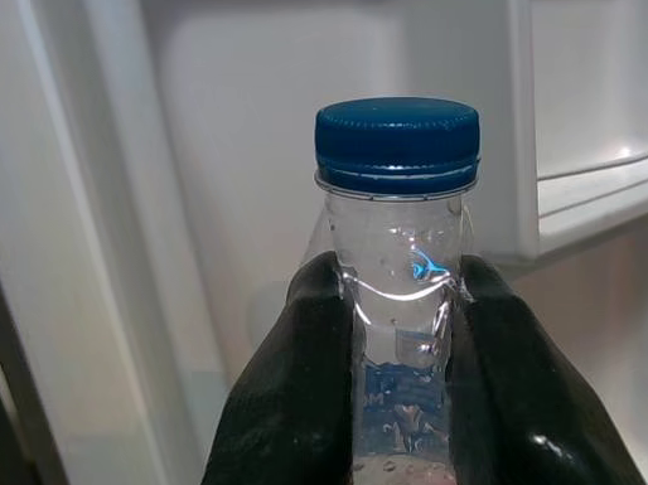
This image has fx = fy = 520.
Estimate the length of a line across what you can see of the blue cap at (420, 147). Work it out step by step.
True size ~ 2.7 cm
Endpoints: (315, 147), (479, 147)
Apparent size = 479 - 315 = 164 px
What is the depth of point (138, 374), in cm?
17.3
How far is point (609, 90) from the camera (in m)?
0.299
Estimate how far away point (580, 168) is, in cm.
27.9
